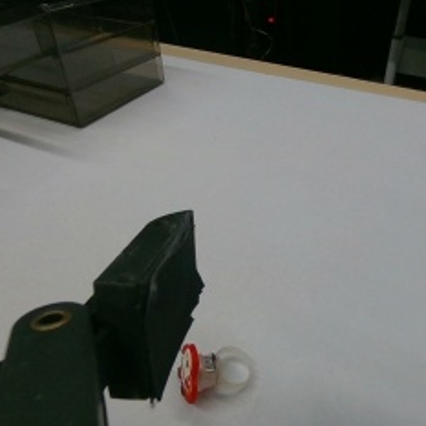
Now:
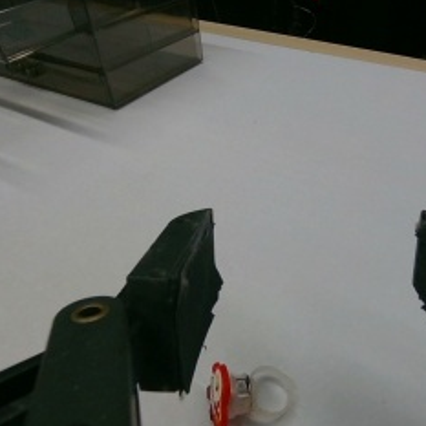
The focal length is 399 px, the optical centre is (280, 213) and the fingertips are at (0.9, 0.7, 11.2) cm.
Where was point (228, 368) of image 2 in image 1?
[197, 347]
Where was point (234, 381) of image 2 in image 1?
[202, 358]
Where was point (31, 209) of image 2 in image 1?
[1, 221]
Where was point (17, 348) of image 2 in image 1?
out of view
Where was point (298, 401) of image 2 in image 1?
[259, 374]
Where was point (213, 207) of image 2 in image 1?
[193, 209]
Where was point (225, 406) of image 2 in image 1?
[195, 379]
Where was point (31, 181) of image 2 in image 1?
out of view
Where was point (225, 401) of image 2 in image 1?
[195, 375]
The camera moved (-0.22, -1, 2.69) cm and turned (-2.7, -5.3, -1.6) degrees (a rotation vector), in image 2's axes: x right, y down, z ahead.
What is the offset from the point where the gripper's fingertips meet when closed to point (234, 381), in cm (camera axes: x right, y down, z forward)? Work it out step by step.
Same point in image 1: (202, 358)
Lens distortion: small
Corrected for the turn = (202, 358) rotated by (2.7, 5.3, 1.6) degrees = (237, 334)
Parallax in y = 334 - 381 = -47 px
Pixels from centre = 334 - 213 = 121 px
Depth = (focal length * move down - pixels from centre * move ahead) / parallax = (399 * (-1) - 121 * 2.69) / (-47) = (-399 - 325.49) / (-47) = -724.49 / (-47) = 15.4 cm
Right of the camera = (x - centre x) * depth / focal length = (234 - 280) * 15.4 / 399 = -1.8 cm
Down from the camera = (y - centre y) * depth / focal length = (381 - 213) * 15.4 / 399 = 6.5 cm
Offset = (right, down, depth) - fingertips = (-1.8, 6.5, 15.4) - (0.9, 0.7, 11.2) = (-2.7, 5.8, 4.2) cm
If I closed now, would that point be between the fingertips? no
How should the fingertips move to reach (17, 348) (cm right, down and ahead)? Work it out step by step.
Same point in image 1: out of view, so can't triangulate
Depth ~ 18.0 cm
Right of the camera ~ -12.0 cm
Down from the camera ~ 6.2 cm
Offset = (right, down, depth) - fingertips = (-12.0, 6.2, 18.0) - (0.9, 0.7, 11.2) = (-12.9, 5.5, 6.8) cm
If I closed now, would that point be between the fingertips? no
